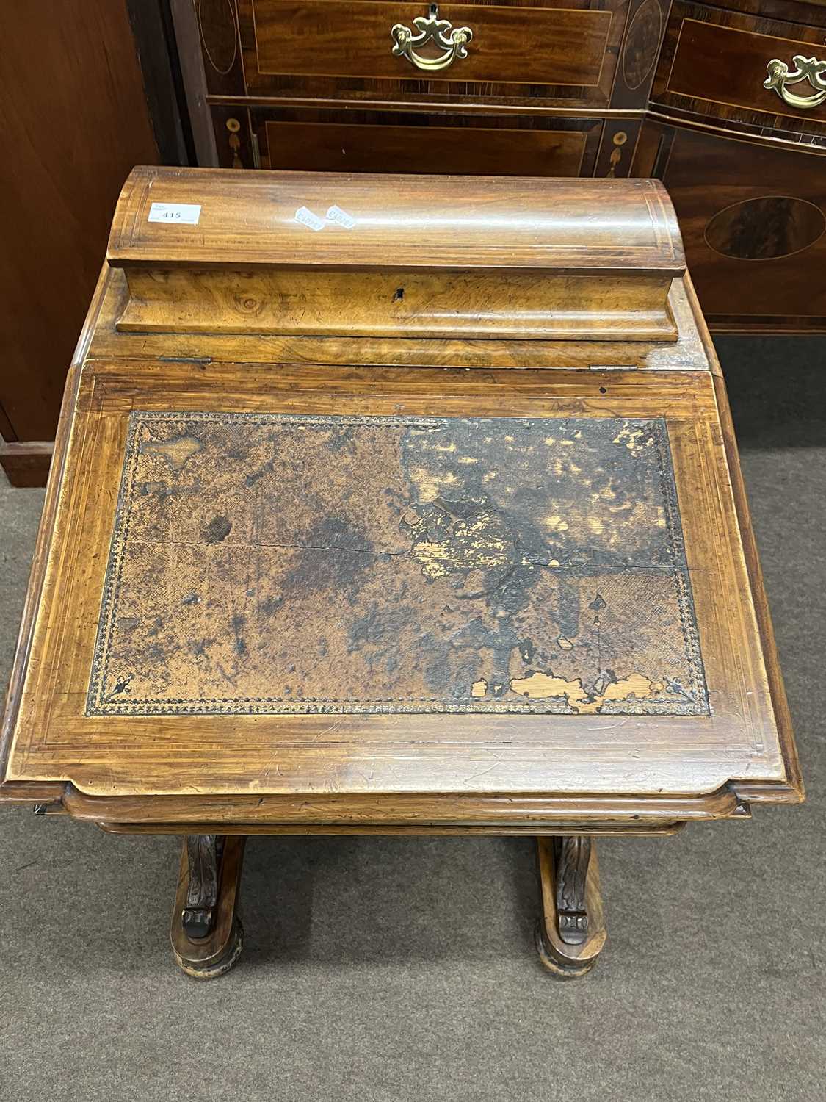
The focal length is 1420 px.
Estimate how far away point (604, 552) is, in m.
1.175
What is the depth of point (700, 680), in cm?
112.4
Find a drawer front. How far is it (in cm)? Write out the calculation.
Pixel: (407, 145)
Edges: (216, 138), (596, 148)
Size in the image = sqrt((596 - 216)^2 + (148 - 138)^2) = 380 px
Real size: about 38.7 cm
Depth = focal length * real size / size in the image = 1420 * 38.7 / 380 = 144.6 cm
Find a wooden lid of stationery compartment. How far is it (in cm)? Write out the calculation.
Pixel: (394, 256)
Edges: (108, 251), (680, 260)
Size in the image = sqrt((680 - 108)^2 + (260 - 251)^2) = 572 px
Real size: about 50.8 cm
Depth = focal length * real size / size in the image = 1420 * 50.8 / 572 = 126.1 cm
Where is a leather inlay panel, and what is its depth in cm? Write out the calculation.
Pixel: (394, 566)
Edges: (108, 566), (685, 571)
Size in the image = sqrt((685 - 108)^2 + (571 - 566)^2) = 577 px
Real size: about 47.0 cm
Depth = focal length * real size / size in the image = 1420 * 47.0 / 577 = 115.7 cm
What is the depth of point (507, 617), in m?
1.140
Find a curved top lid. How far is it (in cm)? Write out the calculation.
Pixel: (390, 220)
Edges: (117, 216), (676, 225)
Size in the image = sqrt((676 - 117)^2 + (225 - 216)^2) = 559 px
Real size: about 49.5 cm
Depth = focal length * real size / size in the image = 1420 * 49.5 / 559 = 125.7 cm
